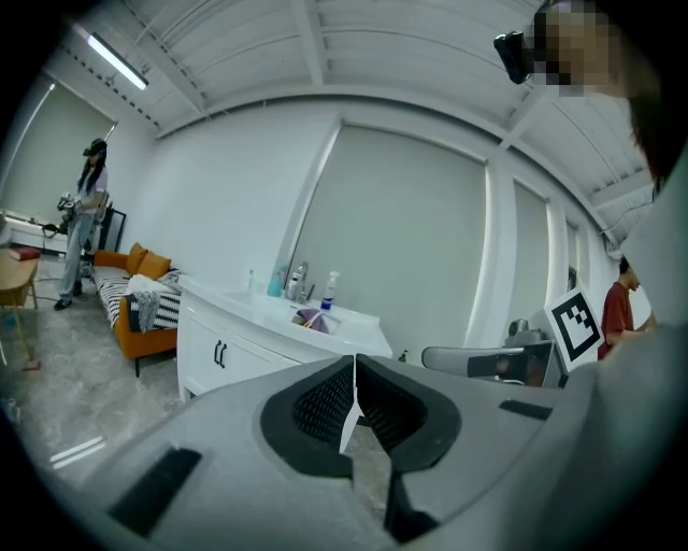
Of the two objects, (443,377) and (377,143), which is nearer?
(443,377)

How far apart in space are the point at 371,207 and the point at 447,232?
26.17 inches

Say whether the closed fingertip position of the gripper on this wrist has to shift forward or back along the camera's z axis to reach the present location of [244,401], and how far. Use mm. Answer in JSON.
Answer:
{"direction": "back", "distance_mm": 56}

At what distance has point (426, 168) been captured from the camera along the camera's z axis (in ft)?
4.088

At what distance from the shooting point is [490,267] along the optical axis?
1.060 metres

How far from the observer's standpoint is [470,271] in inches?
45.52

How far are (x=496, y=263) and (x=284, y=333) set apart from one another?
1.494 metres

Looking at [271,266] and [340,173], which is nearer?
[271,266]

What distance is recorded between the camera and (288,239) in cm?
116.1

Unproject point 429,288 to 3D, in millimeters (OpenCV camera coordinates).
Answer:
(627, 109, 1171)

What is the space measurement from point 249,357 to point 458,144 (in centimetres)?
230.4

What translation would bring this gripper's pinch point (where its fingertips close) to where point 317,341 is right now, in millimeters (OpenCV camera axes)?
(-108, 168, 399)

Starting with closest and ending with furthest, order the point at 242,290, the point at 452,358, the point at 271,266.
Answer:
the point at 452,358, the point at 242,290, the point at 271,266

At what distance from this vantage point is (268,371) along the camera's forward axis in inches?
21.86

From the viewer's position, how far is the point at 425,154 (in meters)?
1.258

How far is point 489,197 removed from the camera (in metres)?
1.154

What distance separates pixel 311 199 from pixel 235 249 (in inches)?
28.84

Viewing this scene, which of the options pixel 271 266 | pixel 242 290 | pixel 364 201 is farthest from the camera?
pixel 364 201

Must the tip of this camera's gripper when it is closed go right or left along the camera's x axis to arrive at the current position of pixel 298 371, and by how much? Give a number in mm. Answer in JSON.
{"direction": "left", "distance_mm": 38}

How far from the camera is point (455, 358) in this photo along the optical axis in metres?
0.142

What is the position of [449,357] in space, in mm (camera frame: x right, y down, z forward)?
(109, 89, 146)

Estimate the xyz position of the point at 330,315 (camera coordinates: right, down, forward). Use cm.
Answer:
(-10.1, 23.8, 91.9)

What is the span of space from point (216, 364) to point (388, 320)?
3.592ft

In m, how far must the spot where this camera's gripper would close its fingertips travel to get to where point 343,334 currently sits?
0.631

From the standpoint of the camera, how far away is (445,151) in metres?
1.250

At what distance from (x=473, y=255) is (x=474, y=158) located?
1070mm

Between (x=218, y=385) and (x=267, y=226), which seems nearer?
(x=218, y=385)
